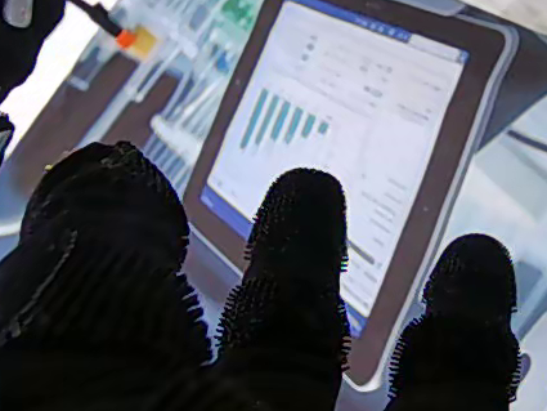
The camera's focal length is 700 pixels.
Query: what is distance of the spot at pixel (312, 95) to the camera
Report lengths in cm. No need to be exact. Digits only.
Result: 86
Query: Estimate the camera's range to the spot at pixel (336, 54). Report lengths in cm. No need to be exact. Digits only.
Result: 86
Query: Quick one: depth of the spot at pixel (115, 296)? Report lengths in cm. No need to be exact. Digits only.
Result: 8
Query: What's the depth of the spot at pixel (524, 14) in this frame? Report lengths in cm. No need to be exact. Digits only.
Result: 49
Query: In the actual world, the spot at pixel (336, 54) is how far from the spot at pixel (243, 312)? Report lengths in cm. No need to be exact. Digits only.
Result: 75
Query: What distance is the spot at pixel (243, 312) from the camera at? Report lengths in cm. No need to be exact. Digits only.
Result: 13
